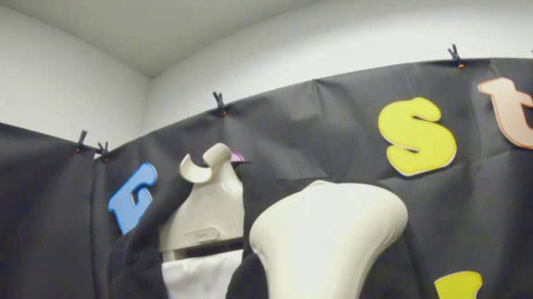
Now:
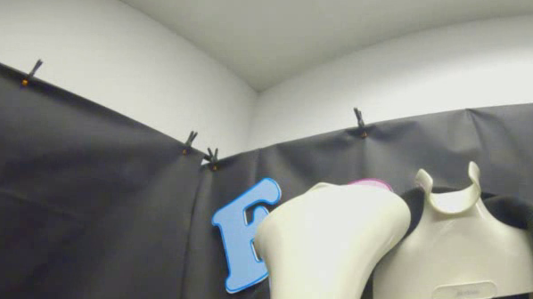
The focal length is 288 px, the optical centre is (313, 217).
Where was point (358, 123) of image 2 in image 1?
[218, 104]
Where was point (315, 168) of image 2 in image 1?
[184, 149]
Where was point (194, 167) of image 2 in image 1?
[88, 162]
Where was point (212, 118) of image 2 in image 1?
[103, 109]
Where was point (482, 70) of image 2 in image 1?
[354, 39]
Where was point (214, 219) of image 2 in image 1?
[109, 206]
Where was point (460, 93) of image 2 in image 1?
[327, 63]
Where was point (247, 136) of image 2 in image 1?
[140, 123]
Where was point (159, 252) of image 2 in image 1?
[69, 244]
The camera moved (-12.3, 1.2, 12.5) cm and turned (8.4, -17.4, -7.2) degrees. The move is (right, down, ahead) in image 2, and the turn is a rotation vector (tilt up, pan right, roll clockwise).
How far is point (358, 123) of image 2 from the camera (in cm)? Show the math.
Same point in image 1: (218, 104)
Lens distortion: too large to triangulate
Depth by eye: about 79.7 cm
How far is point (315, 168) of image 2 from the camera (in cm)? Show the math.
Same point in image 1: (184, 149)
Lens distortion: too large to triangulate
Depth by eye: about 79.8 cm
